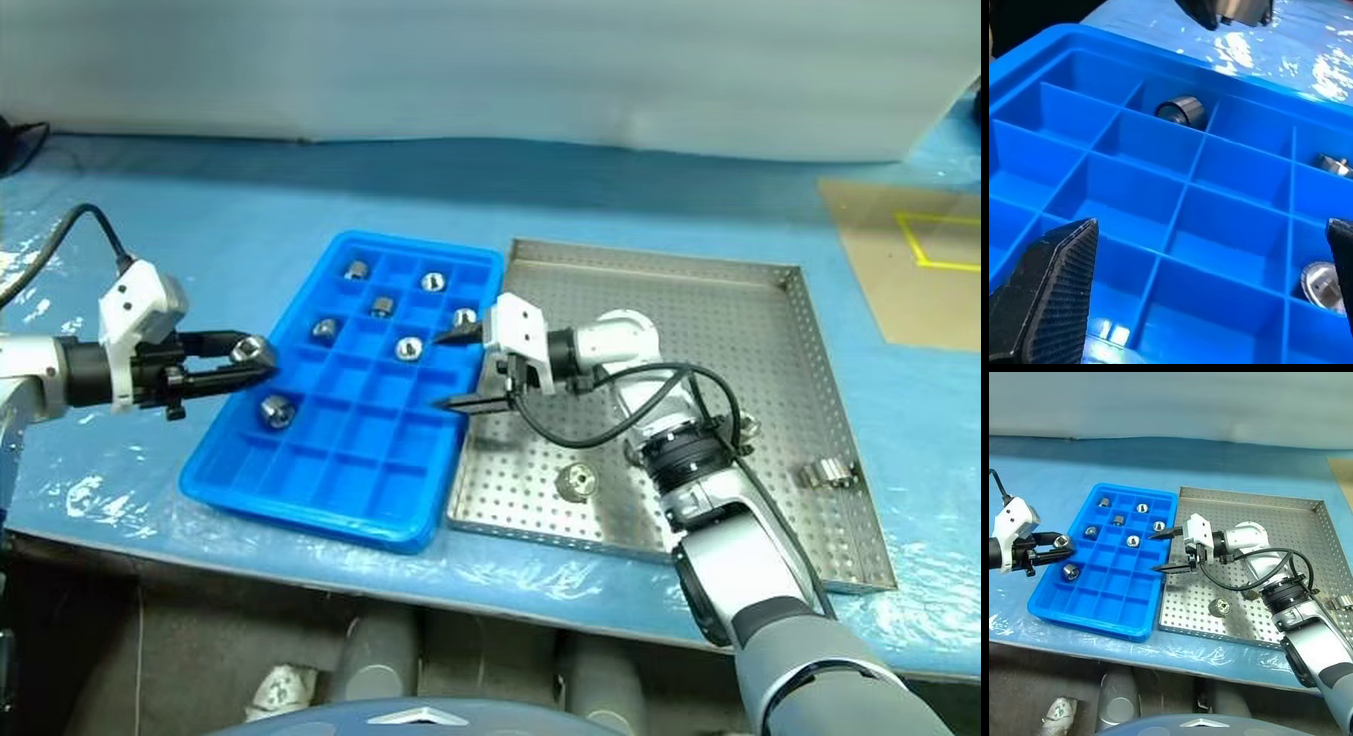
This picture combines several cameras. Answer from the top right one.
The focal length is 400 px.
Of the surface at [1266, 89] and the surface at [1030, 280], the one with the larger depth is the surface at [1266, 89].
The surface at [1242, 216] lies at roughly 20 centimetres from the camera.
Going straight from the surface at [1242, 223] to the surface at [1266, 89] covers 11 centimetres.
The z-distance from the camera to the surface at [1313, 62] is 48 centimetres.
